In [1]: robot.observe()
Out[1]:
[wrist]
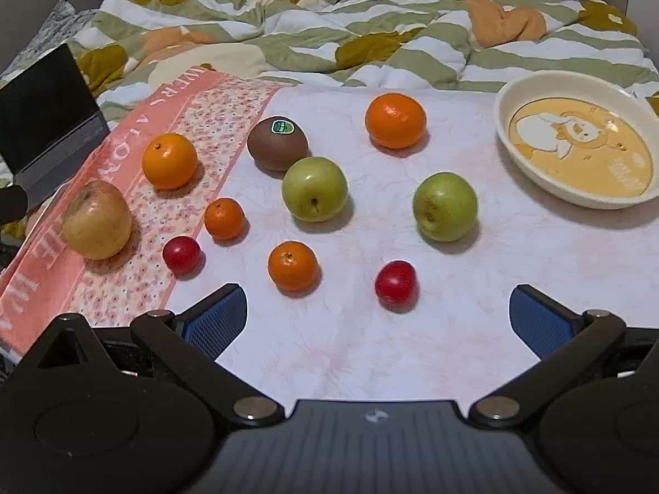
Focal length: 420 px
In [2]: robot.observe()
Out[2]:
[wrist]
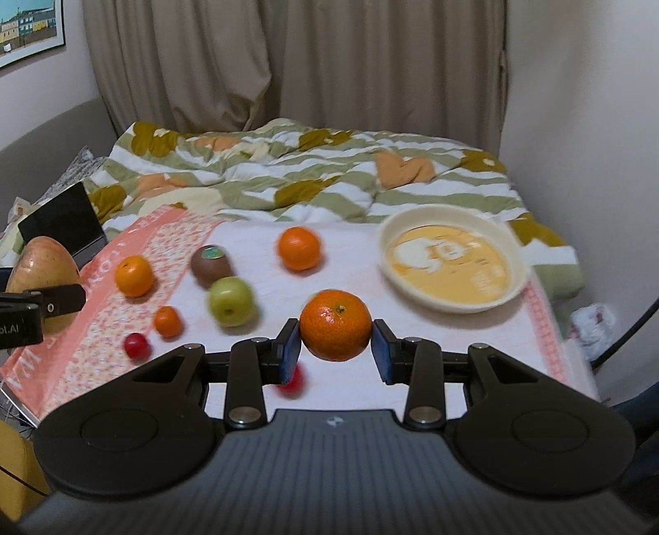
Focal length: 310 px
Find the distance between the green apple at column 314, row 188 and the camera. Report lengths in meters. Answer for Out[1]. Around 0.322 m.
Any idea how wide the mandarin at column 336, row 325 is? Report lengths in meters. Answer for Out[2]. Around 0.032 m.
